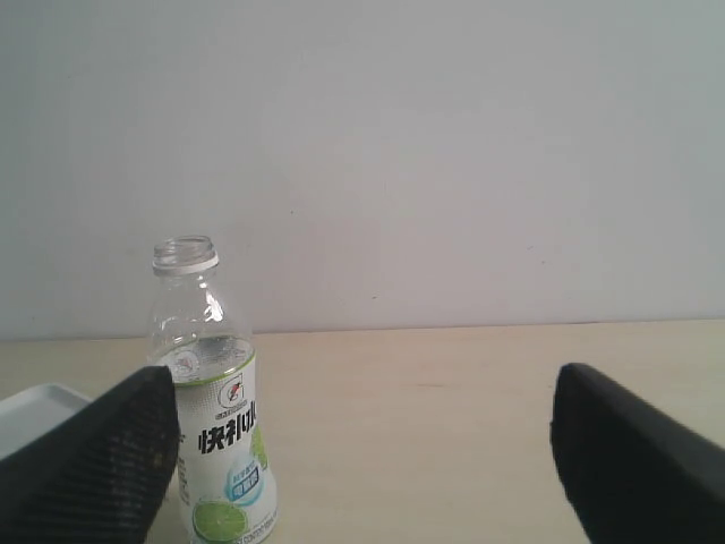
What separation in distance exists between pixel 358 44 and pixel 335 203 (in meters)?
0.188

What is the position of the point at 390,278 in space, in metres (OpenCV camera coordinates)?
(0.039, 0.035, 0.732)

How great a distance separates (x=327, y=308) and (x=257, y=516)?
0.367 meters

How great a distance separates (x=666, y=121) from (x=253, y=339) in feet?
1.866

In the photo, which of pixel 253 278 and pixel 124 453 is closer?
pixel 124 453

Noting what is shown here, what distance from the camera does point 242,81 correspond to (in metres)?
0.648

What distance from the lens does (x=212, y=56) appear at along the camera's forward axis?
0.640 m

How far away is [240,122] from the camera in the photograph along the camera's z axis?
66.9cm

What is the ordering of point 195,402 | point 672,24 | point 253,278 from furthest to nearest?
point 253,278
point 672,24
point 195,402

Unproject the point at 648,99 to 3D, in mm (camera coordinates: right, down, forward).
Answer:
(315, -167, 616)

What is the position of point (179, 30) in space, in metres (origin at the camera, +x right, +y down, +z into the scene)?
(-0.203, -0.249, 0.631)

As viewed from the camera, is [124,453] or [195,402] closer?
[124,453]

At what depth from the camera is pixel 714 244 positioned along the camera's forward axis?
674 millimetres

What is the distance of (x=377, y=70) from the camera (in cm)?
63.0

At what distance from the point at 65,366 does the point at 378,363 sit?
0.416 metres

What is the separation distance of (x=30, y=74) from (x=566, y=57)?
0.617m

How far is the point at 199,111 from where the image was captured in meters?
0.668

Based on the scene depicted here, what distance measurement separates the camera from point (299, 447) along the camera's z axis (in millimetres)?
537

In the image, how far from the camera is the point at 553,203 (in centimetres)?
67.3

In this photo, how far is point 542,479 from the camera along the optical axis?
46.8 cm

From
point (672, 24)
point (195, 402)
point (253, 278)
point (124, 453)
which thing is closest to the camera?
point (124, 453)

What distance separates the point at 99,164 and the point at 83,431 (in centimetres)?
70.0

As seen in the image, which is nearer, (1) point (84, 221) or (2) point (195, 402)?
(2) point (195, 402)
